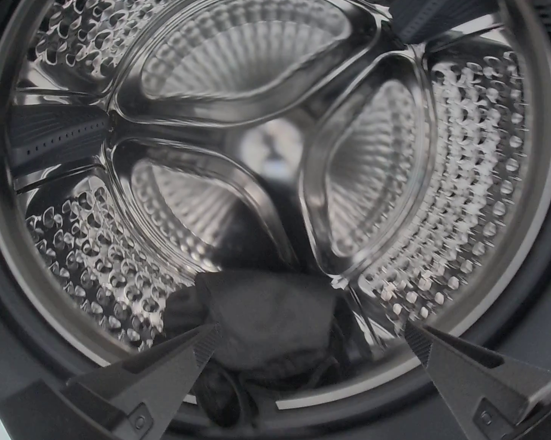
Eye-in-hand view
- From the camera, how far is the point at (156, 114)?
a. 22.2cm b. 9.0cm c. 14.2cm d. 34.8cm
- a
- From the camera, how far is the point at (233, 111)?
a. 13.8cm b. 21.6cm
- b
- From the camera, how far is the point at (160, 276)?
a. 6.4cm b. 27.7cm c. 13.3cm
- b
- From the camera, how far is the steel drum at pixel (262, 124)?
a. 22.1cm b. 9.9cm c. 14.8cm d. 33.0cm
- a
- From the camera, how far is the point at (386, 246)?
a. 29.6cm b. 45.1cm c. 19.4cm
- a
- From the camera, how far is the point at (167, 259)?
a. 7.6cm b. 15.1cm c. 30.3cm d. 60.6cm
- c
